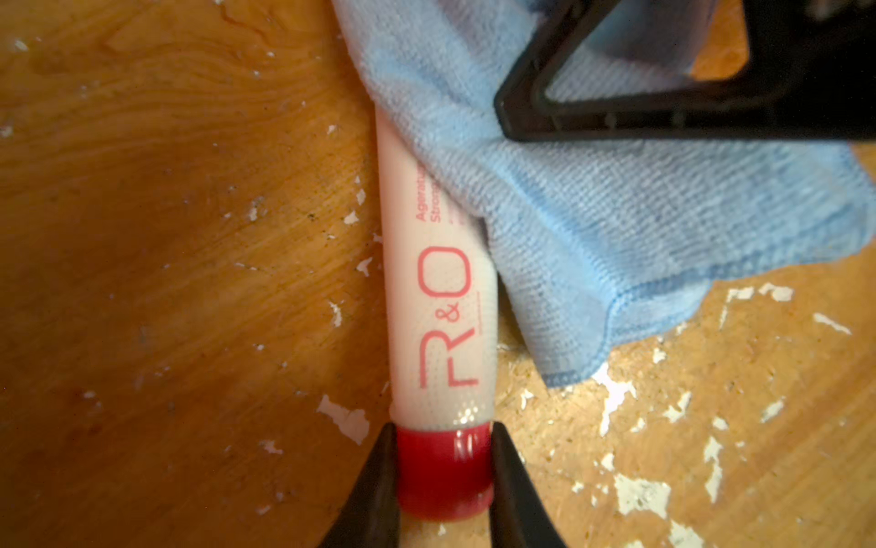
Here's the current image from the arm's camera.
Smaller in real life: the red cap located at (445,461) or the white toothpaste tube located at (439,269)? Answer: the red cap
Which way must the white toothpaste tube located at (439,269) move to reach the blue cloth located at (618,223), left or right? Answer: right
With the blue cloth located at (618,223) as the goal, is the required motion of the red cap located at (445,461) to the left or to the right in the image? Answer: right
Which direction on screen, down or up, brings the red cap located at (445,461) to the white toothpaste tube located at (439,269)? Answer: up
Which vertical direction in the image is the red cap located at (445,461) from the blue cloth located at (618,223)? Answer up or down. Answer: down
